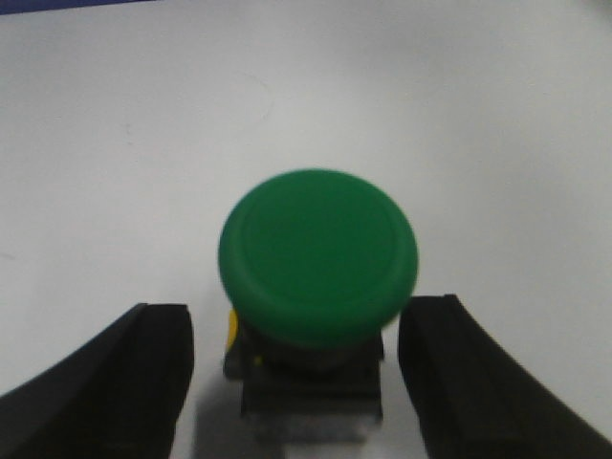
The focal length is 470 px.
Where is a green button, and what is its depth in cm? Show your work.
Pixel: (319, 257)
Edges: (219, 259), (417, 259)
Span in pixels = 417 − 219 = 198 px
Real span ≈ 3.8 cm
Depth = focal length × real span ÷ span in pixels = 470 × 3.8 ÷ 198 = 9.0 cm
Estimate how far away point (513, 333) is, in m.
0.156
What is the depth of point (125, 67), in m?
0.258
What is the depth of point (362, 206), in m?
0.095
